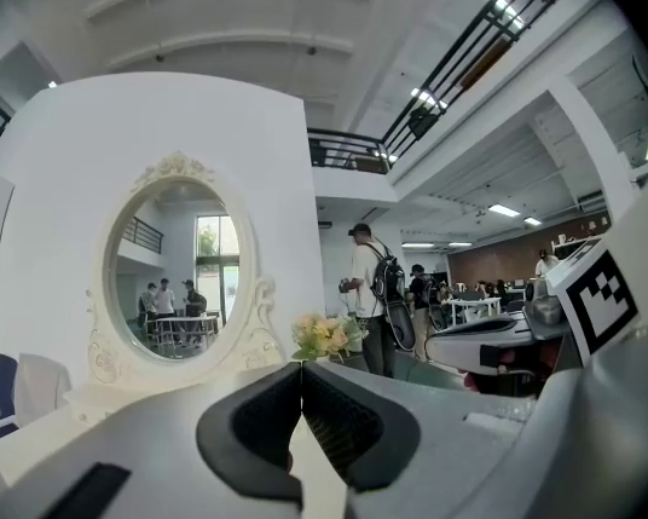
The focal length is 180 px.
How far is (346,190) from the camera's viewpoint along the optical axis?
2.43m

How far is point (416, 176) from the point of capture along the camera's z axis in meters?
2.25

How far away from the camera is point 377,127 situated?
3567mm

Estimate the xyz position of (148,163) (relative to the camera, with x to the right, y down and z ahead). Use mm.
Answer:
(-626, -362, 448)

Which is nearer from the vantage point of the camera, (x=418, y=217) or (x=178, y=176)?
(x=178, y=176)

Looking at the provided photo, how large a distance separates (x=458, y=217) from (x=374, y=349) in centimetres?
362.1

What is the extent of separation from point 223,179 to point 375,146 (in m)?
3.30

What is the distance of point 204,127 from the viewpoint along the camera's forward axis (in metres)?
0.55

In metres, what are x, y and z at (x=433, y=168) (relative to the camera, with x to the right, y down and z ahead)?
(1.347, -1.101, 1.979)

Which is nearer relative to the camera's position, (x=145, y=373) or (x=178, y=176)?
(x=145, y=373)

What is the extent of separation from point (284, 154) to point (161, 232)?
1.720ft

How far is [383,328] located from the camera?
5.527ft

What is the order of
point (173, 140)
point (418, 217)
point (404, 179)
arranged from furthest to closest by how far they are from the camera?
1. point (418, 217)
2. point (404, 179)
3. point (173, 140)

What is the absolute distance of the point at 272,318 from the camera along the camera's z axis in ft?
1.67

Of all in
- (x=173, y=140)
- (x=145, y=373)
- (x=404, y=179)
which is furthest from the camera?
(x=404, y=179)

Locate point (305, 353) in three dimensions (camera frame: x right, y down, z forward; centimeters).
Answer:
(-4.0, 21.9, 39.2)

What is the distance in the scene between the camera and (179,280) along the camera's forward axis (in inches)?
18.15

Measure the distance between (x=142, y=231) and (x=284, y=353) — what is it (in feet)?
2.04

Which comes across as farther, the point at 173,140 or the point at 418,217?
the point at 418,217

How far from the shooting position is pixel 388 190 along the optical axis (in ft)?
8.70

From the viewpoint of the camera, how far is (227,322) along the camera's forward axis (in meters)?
0.43

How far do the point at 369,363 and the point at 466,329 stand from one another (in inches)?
70.33

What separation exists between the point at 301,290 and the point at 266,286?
0.389ft
